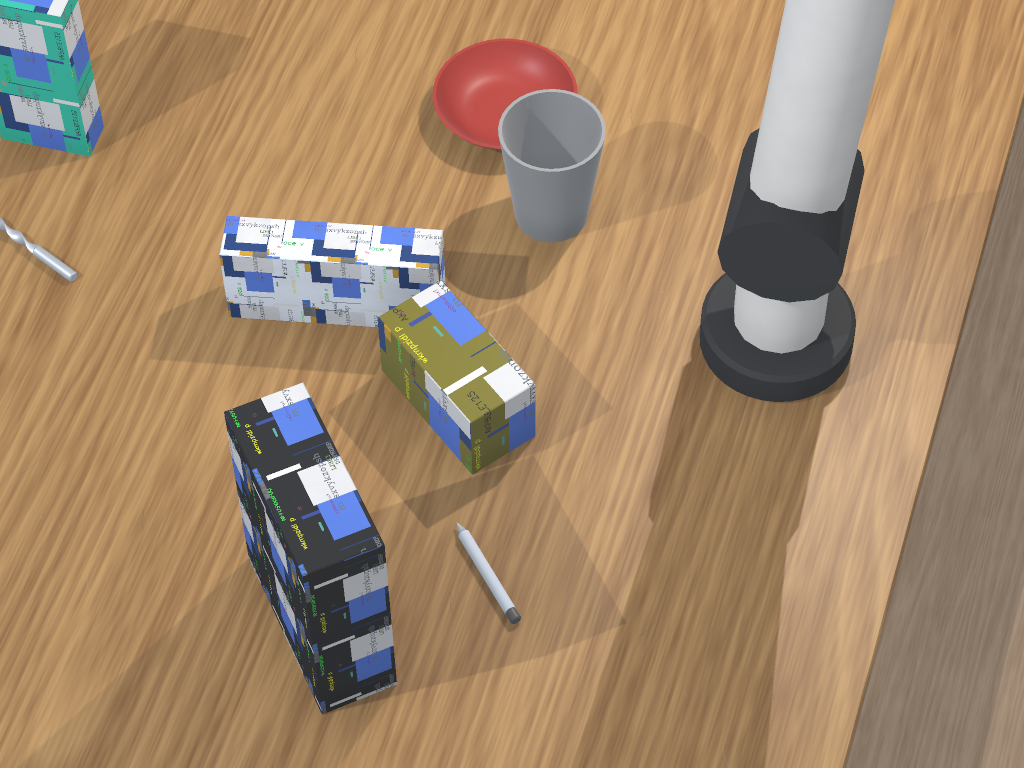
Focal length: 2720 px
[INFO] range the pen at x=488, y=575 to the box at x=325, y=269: 0.29 metres
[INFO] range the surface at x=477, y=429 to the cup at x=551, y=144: 0.30 metres
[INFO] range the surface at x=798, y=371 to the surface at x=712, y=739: 0.32 metres
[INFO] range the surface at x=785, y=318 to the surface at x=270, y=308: 0.42 metres
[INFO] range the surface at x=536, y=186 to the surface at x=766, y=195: 0.25 metres
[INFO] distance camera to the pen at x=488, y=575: 2.09 metres
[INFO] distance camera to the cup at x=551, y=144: 2.28 metres
